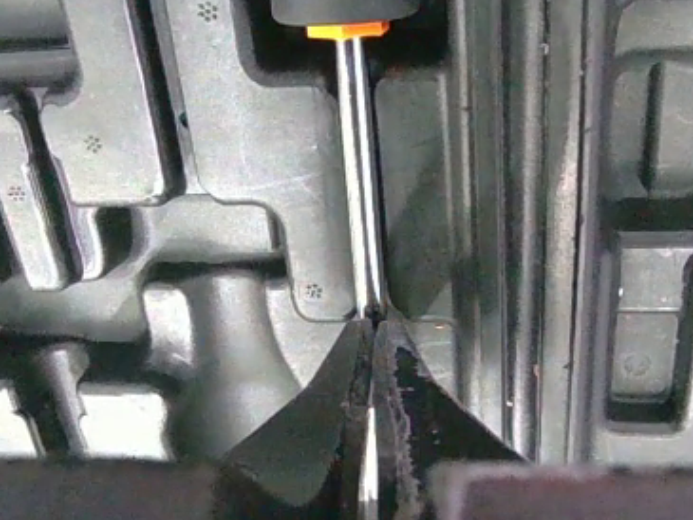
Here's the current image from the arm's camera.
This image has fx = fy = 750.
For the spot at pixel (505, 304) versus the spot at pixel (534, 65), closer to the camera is the spot at pixel (534, 65).
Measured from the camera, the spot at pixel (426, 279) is 14.4 cm away.
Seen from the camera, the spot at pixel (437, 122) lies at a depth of 12.8 cm.
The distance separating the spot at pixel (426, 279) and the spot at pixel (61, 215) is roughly 7.8 cm.
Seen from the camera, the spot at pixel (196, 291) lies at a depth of 17.1 cm.
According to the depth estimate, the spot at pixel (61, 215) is 15.8 cm from the camera.
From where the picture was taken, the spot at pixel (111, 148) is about 14.4 cm away.
